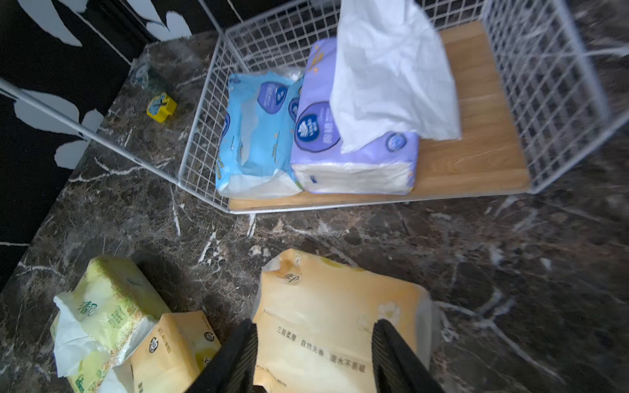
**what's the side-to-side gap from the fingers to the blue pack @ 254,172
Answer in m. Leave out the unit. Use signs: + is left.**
0.05

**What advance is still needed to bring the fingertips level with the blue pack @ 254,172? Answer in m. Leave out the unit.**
0.13

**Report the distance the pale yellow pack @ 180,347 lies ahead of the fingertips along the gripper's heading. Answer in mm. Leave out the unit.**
53

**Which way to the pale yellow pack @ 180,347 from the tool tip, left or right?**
left

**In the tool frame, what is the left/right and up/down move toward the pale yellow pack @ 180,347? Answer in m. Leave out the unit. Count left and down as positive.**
0.11, 0.10

